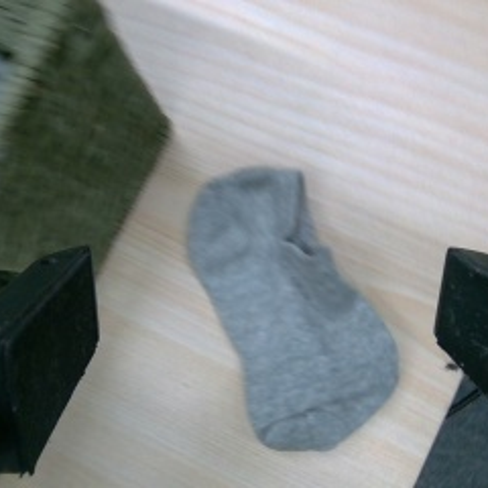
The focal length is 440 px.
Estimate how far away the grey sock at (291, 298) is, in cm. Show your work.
True span ≈ 14.4 cm
Edge pixels: (244, 169), (343, 438)
Apparent span = √((343 - 244)² + (438 - 169)²) = 287 px
Depth = focal length · true span / apparent span = 440 · 14.4 / 287 = 22.1 cm
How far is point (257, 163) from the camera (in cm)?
23.4
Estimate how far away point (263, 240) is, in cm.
22.2
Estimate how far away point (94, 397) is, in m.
0.237
